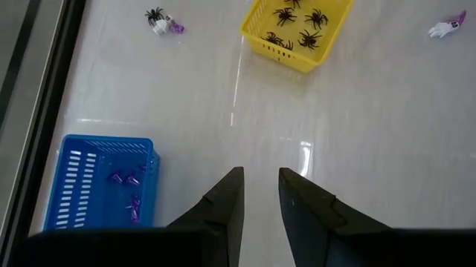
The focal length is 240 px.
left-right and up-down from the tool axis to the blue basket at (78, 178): Left 21.5cm / down 9.8cm.
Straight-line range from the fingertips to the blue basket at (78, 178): 29.0cm.
